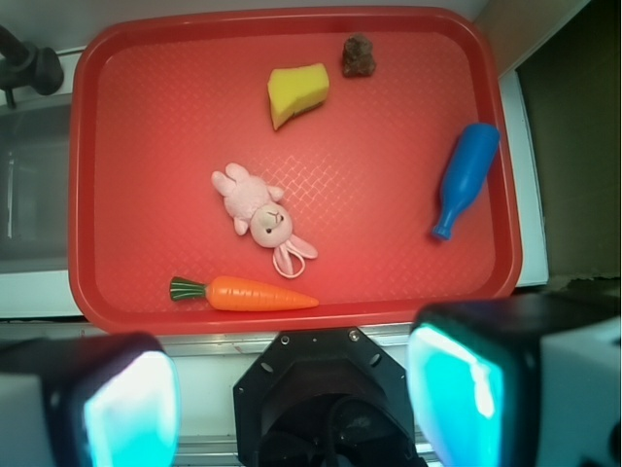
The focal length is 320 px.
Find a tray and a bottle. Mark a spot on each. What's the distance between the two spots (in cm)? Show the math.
Tray: pixel (291, 316), depth ≈ 30.0 cm
Bottle: pixel (464, 178), depth ≈ 30.6 cm
Difference across the image ≈ 21.3 cm
Depth difference = 30.6 - 30.0 = 0.6 cm
Distance = √(difference across the image² + depth difference²) = √(21.3² + 0.6²) = 21.3 cm
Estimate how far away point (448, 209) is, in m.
0.309
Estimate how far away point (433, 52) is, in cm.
34.7
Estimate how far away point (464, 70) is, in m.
0.346
